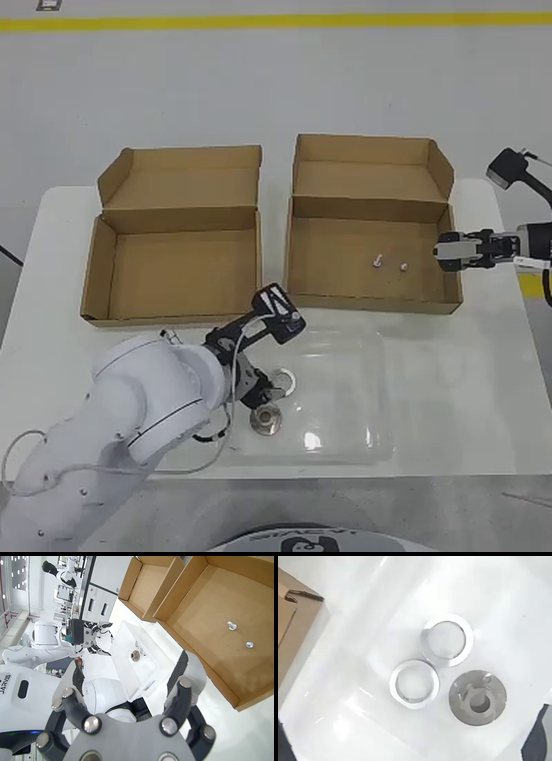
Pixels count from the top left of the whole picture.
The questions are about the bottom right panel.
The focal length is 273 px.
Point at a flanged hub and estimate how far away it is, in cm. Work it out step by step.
Pixel: (477, 698)
Opposite edges: (448, 698), (506, 698)
Size in the image = 506 - 448 = 58 px
Actual size ≈ 5.5 cm
Depth = focal length · actual size / size in the image = 273 · 5.5 / 58 = 25.9 cm
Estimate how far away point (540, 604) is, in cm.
24.7
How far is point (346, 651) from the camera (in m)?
0.28
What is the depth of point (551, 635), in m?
0.25
